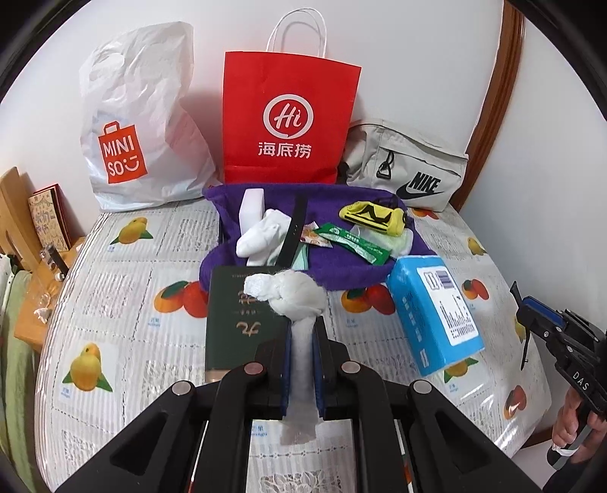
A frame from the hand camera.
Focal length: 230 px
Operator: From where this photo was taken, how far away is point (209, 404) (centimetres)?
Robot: Around 6.3 cm.
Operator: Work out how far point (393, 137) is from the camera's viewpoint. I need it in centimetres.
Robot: Point (393, 137) sits about 40.0 cm away.
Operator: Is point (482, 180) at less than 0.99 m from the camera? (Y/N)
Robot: Y
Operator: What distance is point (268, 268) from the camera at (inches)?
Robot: The depth is 9.5 in.
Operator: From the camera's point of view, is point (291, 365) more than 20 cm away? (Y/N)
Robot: N
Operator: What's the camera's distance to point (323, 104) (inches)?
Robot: Somewhere near 13.0 in.
